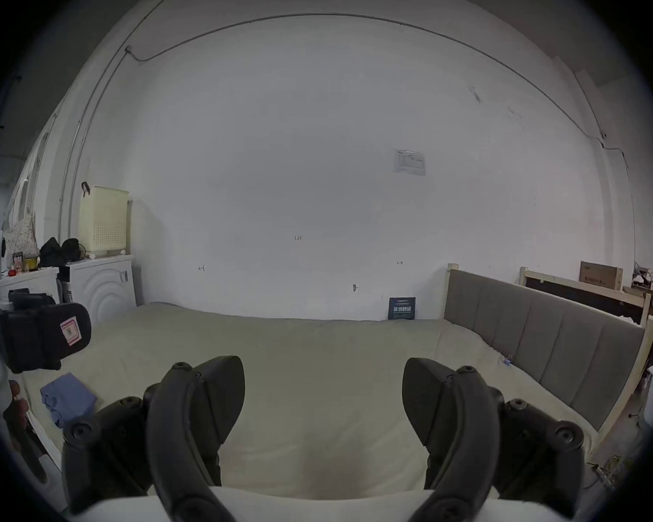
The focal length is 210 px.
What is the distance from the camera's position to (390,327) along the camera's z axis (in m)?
1.04

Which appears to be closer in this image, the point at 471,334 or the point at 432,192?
the point at 471,334

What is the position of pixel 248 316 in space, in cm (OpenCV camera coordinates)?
(-48.8, 34.4, 121.2)

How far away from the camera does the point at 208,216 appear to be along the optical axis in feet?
3.81

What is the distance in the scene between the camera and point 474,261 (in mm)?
1193

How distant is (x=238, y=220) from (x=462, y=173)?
1.50m

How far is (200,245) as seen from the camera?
117.7 centimetres

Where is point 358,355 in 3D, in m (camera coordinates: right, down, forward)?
(0.128, 0.369, 0.753)

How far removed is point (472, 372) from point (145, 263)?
182.4 centimetres

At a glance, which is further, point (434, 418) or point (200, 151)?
point (200, 151)

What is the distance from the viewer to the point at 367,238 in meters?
1.18

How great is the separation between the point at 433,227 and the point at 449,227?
121 millimetres

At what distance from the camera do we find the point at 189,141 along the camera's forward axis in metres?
1.11

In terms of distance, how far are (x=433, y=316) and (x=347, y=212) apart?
0.87 m

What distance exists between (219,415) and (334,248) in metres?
1.13

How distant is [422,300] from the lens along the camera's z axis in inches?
47.88

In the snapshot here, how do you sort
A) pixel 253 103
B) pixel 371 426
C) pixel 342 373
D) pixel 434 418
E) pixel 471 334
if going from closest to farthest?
pixel 434 418 → pixel 371 426 → pixel 342 373 → pixel 471 334 → pixel 253 103

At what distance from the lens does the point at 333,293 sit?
3.963ft

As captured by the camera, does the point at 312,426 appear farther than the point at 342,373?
No

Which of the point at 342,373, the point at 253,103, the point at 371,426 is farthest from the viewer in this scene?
the point at 253,103

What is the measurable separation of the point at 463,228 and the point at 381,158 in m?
0.70

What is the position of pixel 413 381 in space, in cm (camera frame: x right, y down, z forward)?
(4.6, 6.4, 9.2)

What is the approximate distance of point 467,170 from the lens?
1.14 metres
